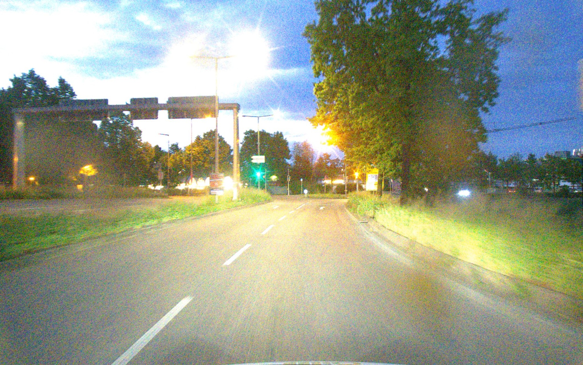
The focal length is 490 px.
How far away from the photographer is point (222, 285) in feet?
24.2

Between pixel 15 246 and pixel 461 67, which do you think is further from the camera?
pixel 461 67

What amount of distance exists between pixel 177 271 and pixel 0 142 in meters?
54.8

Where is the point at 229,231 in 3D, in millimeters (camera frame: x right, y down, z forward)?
(-2103, 1567, 15402)

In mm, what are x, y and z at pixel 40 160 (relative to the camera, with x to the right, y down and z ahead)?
(-27534, -1963, 52793)

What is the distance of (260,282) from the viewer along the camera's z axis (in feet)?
25.3

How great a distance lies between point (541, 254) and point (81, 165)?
2461 inches

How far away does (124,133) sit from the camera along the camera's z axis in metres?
69.0

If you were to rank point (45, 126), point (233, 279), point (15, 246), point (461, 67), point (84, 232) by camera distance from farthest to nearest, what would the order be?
point (45, 126) > point (461, 67) > point (84, 232) > point (15, 246) > point (233, 279)

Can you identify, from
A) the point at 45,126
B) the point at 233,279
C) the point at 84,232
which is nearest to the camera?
the point at 233,279

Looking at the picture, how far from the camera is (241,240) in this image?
13.1 meters

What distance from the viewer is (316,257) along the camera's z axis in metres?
10.2

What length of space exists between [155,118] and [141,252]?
2910cm

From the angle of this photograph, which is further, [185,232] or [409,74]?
[409,74]

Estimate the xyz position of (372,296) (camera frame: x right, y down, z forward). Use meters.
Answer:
(1.06, 1.54, 6.83)

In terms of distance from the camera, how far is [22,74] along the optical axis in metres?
55.4

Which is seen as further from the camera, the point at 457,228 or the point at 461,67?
the point at 461,67

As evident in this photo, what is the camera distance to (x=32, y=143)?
53920 millimetres

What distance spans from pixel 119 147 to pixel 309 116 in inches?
1620

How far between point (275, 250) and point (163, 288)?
176 inches

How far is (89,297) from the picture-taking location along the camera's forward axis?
21.1 feet

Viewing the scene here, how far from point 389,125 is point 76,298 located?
50.4 ft

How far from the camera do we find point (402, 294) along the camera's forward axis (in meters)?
7.02
